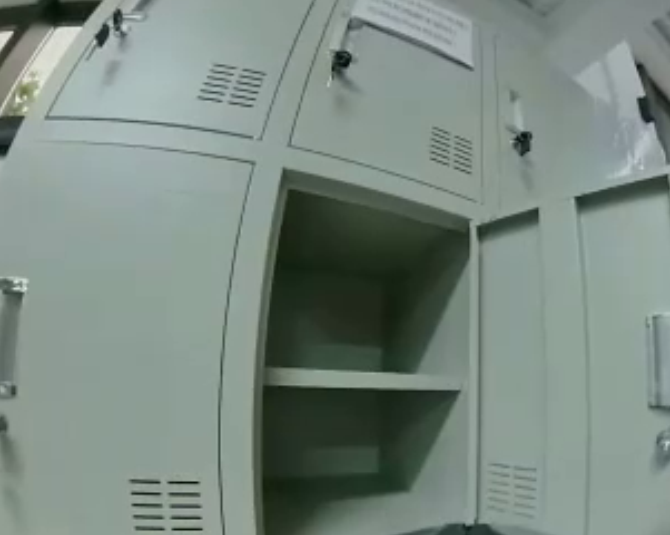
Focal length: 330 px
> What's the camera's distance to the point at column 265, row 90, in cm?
42.2cm
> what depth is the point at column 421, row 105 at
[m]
0.473m
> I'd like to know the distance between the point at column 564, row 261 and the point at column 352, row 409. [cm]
54.8cm
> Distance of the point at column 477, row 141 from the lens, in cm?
48.0cm
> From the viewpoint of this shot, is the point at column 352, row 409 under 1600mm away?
yes
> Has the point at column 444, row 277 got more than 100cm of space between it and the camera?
no
